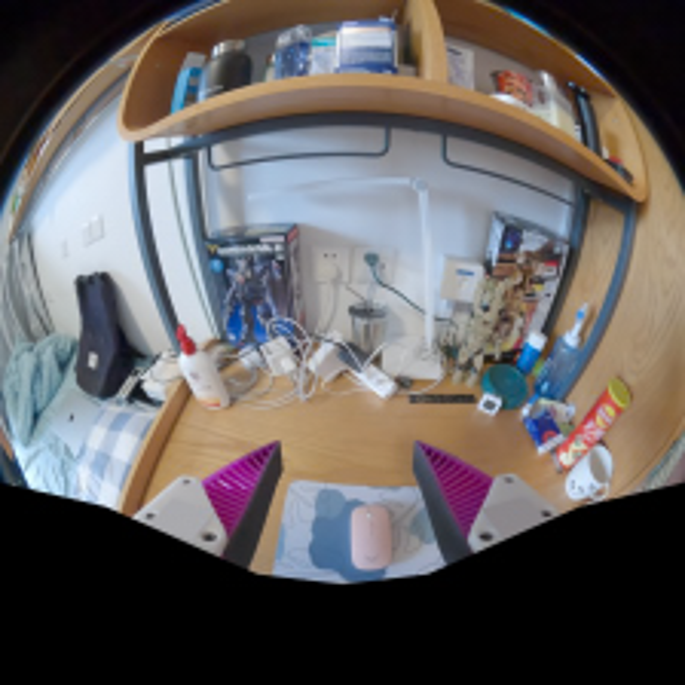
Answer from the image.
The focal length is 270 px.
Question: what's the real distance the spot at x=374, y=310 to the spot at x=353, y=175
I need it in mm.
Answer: Straight line: 300 mm.

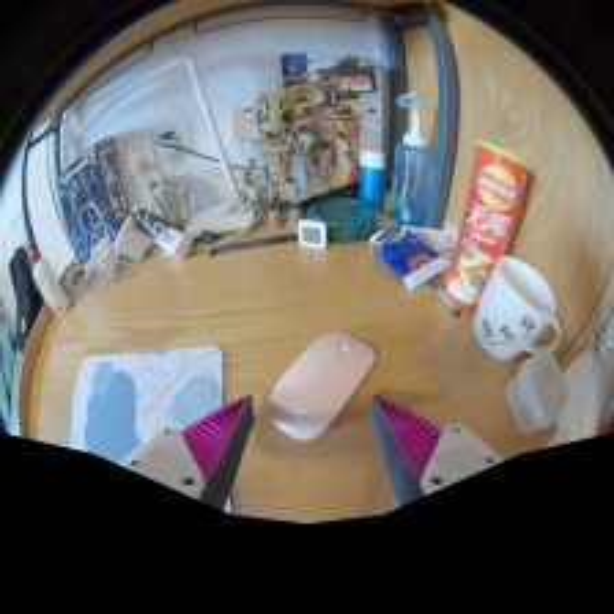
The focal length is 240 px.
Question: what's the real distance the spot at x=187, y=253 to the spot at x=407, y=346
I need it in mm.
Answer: Straight line: 394 mm.

